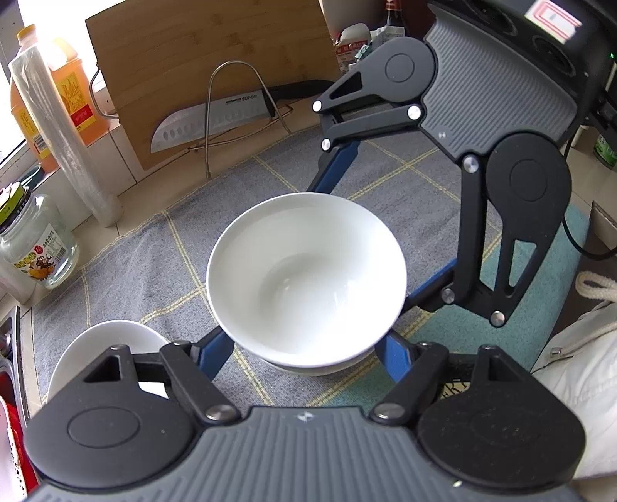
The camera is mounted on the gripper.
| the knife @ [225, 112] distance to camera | 354 millimetres |
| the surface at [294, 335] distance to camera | 158 millimetres |
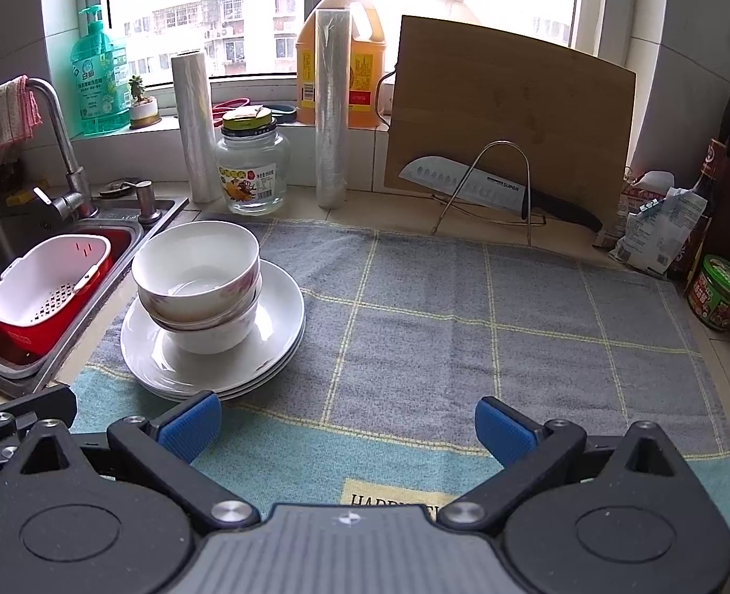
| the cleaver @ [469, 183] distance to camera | 516 millimetres |
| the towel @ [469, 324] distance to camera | 425 millimetres |
